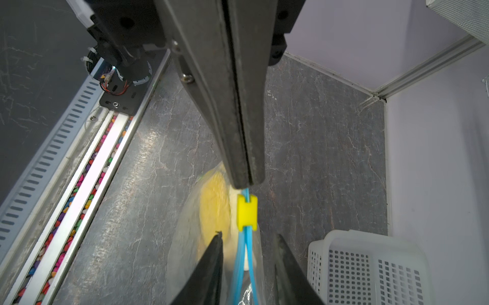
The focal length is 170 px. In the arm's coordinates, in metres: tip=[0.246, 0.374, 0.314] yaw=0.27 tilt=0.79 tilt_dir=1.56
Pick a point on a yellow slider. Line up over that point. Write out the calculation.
Yellow slider: pixel (246, 212)
Where the gripper would land: (245, 244)
Error right in the image ≈ -0.005 m
Error up in the image ≈ 0.017 m
Image right, in the arm's axes = (cos(yaw), sin(yaw)) = (cos(0.27), sin(0.27)) = (0.964, 0.267)
Image up, in the arm's axes = (-sin(yaw), cos(yaw)) = (-0.267, 0.964)
Move = error right * image right + error up * image up = -0.005 * (0.964, 0.267) + 0.017 * (-0.267, 0.964) = (-0.009, 0.015) m
New position = tip + move = (0.246, 0.374) + (-0.009, 0.015) = (0.237, 0.389) m
Distance to move = sqrt((-0.009)^2 + 0.015^2) = 0.017 m
Already lined up (within 0.02 m)? 0.017 < 0.02, so yes
